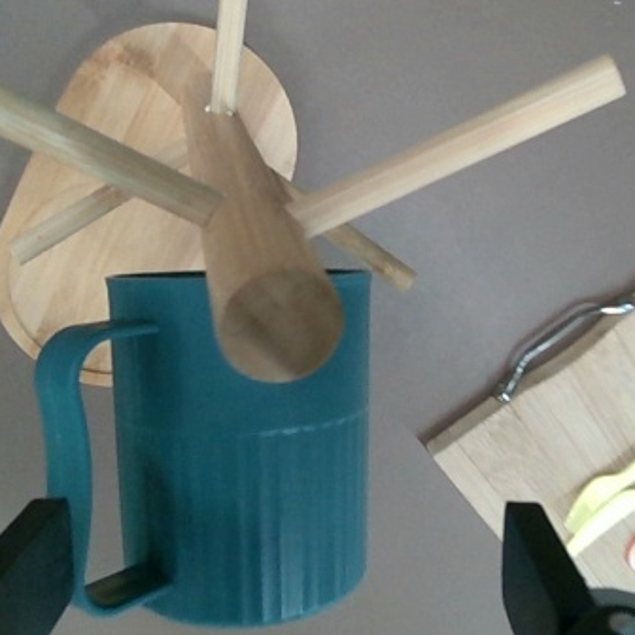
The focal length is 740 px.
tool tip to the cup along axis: 0.030 m
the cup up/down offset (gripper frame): 0.005 m up
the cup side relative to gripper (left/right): left
